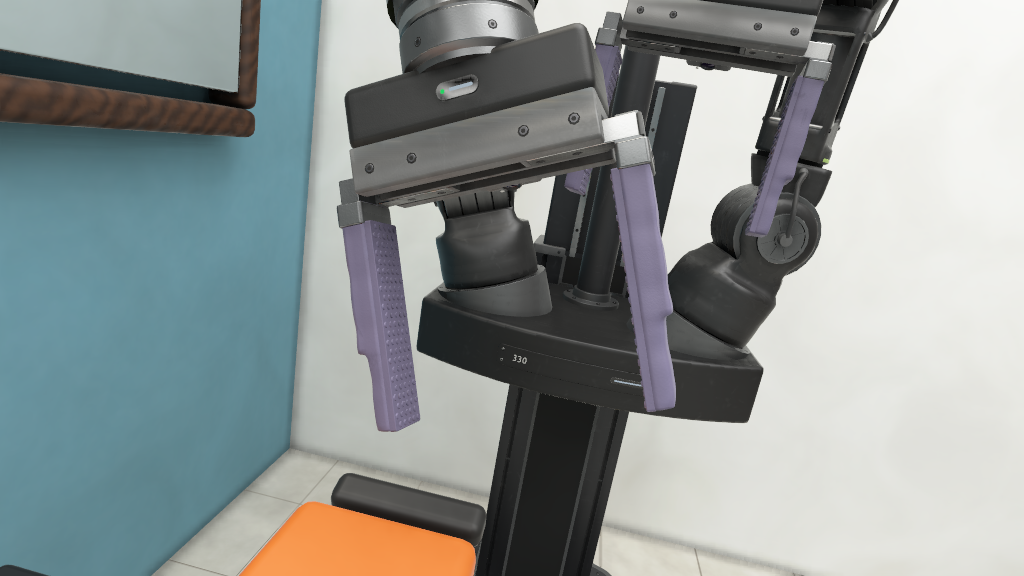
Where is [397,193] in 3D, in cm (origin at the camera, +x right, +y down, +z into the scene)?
(-5.4, -4.5, 26.2)

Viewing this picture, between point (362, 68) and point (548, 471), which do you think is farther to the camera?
point (362, 68)

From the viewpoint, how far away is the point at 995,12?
1.304 m

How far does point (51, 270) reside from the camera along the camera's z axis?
35.92 inches

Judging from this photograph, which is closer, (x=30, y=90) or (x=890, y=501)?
(x=30, y=90)

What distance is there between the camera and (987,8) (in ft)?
4.280

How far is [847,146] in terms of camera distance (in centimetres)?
141.7

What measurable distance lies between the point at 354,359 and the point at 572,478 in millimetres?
975

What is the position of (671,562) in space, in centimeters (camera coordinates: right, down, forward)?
(48.0, 82.6, 165.8)

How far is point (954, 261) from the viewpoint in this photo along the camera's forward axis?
143.7 cm

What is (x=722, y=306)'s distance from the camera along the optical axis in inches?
27.18

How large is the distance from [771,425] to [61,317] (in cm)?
170.8

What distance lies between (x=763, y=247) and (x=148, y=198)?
1106mm

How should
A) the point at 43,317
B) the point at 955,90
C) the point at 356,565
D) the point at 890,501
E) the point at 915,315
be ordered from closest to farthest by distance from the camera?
the point at 356,565 < the point at 43,317 < the point at 955,90 < the point at 915,315 < the point at 890,501

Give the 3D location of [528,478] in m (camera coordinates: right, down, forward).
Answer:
(0.032, 0.365, 1.055)

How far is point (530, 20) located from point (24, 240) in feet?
3.244

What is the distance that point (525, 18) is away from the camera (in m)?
0.234

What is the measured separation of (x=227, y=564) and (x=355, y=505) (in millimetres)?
1385

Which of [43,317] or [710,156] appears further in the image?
[710,156]

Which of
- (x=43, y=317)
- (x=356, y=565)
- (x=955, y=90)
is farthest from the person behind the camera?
(x=955, y=90)

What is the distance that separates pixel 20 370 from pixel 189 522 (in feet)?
2.318

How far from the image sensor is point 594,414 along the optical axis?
1004 millimetres

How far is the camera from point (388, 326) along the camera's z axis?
25.6 centimetres
